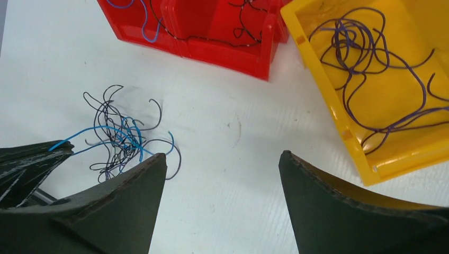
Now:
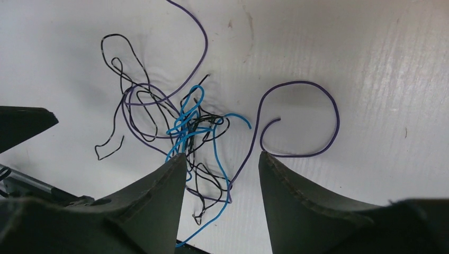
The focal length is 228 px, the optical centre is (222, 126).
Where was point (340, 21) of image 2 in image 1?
[286, 140]
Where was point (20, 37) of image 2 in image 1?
[84, 92]
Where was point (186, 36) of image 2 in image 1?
[201, 124]
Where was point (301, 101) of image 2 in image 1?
[261, 178]
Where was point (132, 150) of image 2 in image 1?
hidden
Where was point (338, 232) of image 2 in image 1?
on the gripper
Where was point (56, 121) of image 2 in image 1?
moved
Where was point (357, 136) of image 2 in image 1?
hidden
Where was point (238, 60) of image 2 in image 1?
[229, 145]
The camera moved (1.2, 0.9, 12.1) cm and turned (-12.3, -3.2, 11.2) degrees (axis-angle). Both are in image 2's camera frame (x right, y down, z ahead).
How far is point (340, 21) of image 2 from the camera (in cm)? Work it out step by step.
Same point in image 1: (286, 140)
Lens distortion: small
Corrected for the turn = (286, 140) rotated by (12.3, 3.2, -11.2) degrees = (298, 76)
Parallax in y = 76 − 21 = 55 px
Pixels from centre = 76 − 126 = -50 px
Depth = (focal length × move down − pixels from centre × move ahead) / parallax = (228 × 0.9 − (-50) × 12.1) / 55 = (205.2 − (-605)) / 55 = 810.2 / 55 = 14.7 cm
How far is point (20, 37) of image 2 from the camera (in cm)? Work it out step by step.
Same point in image 1: (84, 92)
Lens distortion: small
Corrected for the turn = (84, 92) rotated by (12.3, 3.2, -11.2) degrees = (87, 69)
Parallax in x = 87 − 20 = 67 px
Pixels from centre = 87 − 222 = -135 px
Depth = (focal length × move right − pixels from centre × move ahead) / parallax = (228 × 1.2 − (-135) × 12.1) / 67 = (273.6 − (-1633.5)) / 67 = 1907.1 / 67 = 28.5 cm
